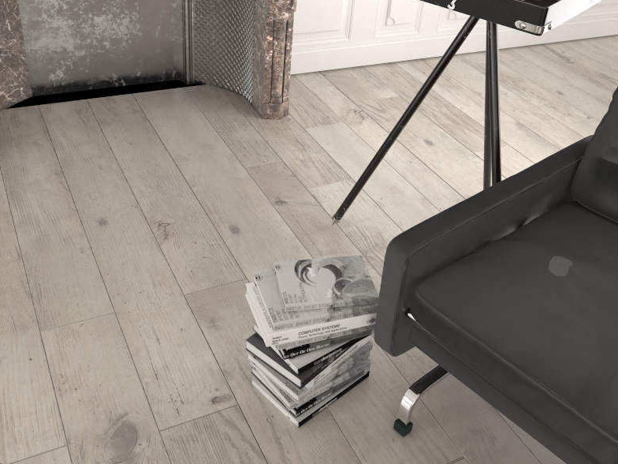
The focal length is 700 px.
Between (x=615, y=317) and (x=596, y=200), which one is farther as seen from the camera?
(x=596, y=200)

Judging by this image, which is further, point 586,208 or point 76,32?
point 76,32

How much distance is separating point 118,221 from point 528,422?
1652mm

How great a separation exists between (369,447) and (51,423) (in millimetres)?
820

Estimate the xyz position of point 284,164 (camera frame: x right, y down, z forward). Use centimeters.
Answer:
(-10, -29, 297)

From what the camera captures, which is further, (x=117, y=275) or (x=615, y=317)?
(x=117, y=275)

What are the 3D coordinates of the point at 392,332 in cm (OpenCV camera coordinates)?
(20, 24, 171)

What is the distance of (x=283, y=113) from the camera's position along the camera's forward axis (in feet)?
10.9

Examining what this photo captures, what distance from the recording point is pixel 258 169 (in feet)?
9.60

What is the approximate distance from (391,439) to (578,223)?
2.52 ft

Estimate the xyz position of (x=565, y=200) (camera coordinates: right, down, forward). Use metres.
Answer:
(0.76, -0.09, 2.05)

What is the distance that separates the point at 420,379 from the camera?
1865 millimetres

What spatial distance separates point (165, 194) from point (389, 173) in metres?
0.95

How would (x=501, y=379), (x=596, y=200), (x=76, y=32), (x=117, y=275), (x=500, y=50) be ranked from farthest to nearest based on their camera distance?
(x=500, y=50)
(x=76, y=32)
(x=117, y=275)
(x=596, y=200)
(x=501, y=379)

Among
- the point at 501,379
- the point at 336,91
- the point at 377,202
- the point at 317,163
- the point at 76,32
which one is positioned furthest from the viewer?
the point at 336,91

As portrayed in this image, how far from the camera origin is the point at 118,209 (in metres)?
2.62

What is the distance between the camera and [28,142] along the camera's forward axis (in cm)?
297

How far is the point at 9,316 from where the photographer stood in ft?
7.02

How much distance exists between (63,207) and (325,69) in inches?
69.0

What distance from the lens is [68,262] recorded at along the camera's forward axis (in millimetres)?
2358

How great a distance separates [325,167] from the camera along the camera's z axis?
9.77 ft

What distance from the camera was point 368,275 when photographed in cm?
184

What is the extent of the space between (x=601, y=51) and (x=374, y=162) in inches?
109
